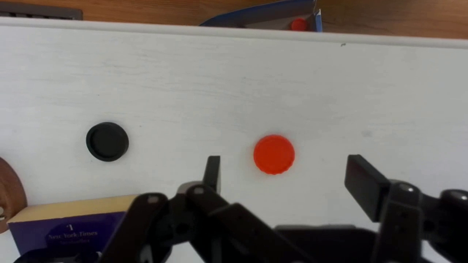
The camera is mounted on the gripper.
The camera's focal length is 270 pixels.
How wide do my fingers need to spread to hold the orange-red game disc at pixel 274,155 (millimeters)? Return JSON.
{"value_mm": 33}
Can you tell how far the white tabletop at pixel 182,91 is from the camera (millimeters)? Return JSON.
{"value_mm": 205}
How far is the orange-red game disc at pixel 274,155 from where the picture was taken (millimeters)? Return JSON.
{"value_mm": 209}
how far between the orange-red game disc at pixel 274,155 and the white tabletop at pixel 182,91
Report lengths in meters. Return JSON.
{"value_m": 0.09}
